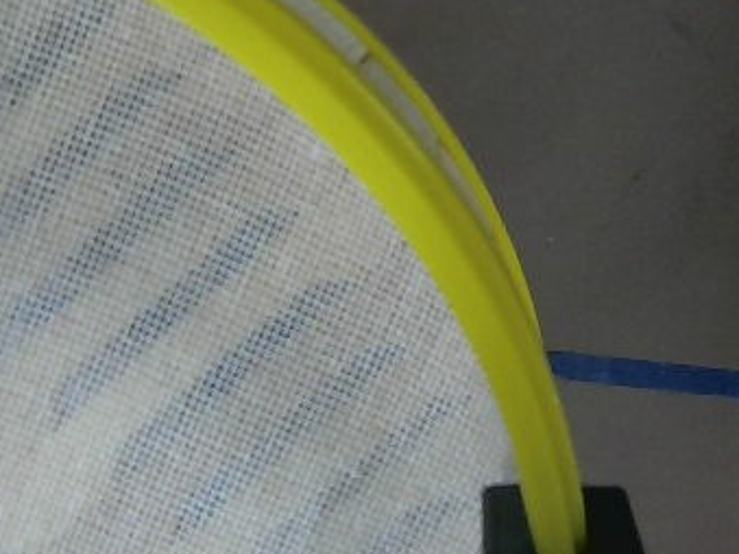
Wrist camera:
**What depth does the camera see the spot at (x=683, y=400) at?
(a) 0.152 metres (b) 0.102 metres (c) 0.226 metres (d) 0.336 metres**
d

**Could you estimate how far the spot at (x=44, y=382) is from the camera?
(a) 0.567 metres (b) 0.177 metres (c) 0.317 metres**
b

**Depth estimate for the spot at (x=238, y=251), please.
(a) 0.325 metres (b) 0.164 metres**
b

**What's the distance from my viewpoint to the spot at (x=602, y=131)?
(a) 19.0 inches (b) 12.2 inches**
b

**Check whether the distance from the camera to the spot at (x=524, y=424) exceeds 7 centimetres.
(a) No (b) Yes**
b

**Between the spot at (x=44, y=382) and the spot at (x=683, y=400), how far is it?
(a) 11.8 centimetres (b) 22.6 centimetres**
b

